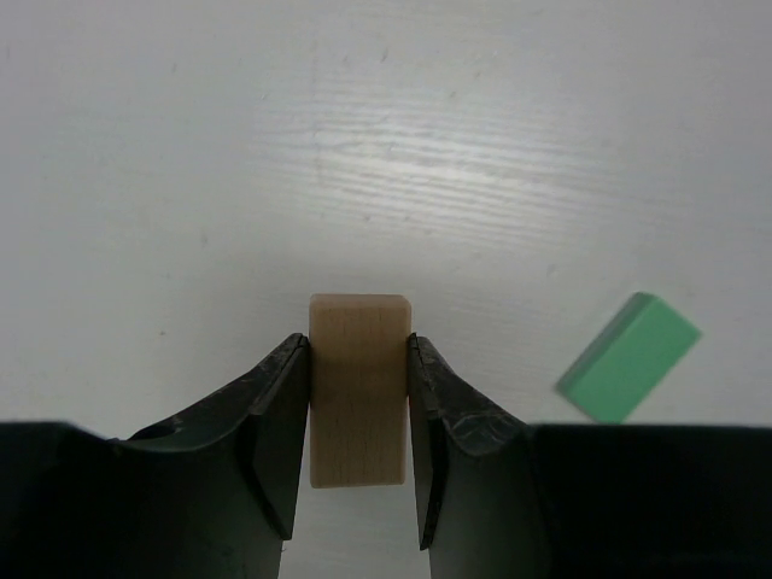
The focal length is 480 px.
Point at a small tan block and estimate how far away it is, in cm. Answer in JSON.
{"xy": [357, 332], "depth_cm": 13.8}
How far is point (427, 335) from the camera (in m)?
0.228
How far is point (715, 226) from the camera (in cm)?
21.5
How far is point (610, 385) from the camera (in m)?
0.214
